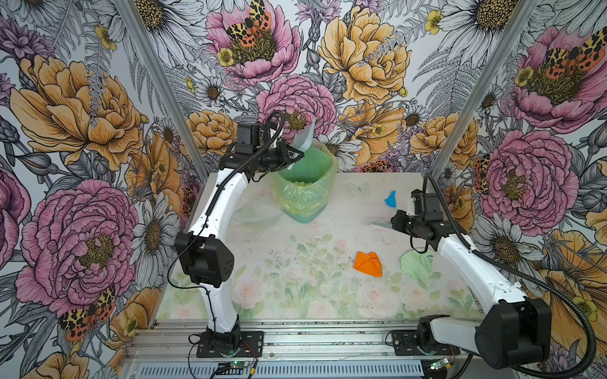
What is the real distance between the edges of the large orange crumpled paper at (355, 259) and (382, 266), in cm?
10.4
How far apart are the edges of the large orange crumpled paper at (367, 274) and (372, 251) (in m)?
0.088
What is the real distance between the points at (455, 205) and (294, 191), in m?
0.784
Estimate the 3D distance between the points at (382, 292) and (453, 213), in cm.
56.9
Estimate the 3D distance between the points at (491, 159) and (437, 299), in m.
0.557
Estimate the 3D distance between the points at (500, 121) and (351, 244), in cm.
70.2
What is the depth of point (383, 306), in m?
0.831
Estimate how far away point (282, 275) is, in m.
0.896
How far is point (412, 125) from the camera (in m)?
1.064
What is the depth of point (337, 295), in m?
0.858
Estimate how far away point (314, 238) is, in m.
0.999
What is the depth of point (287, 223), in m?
1.045
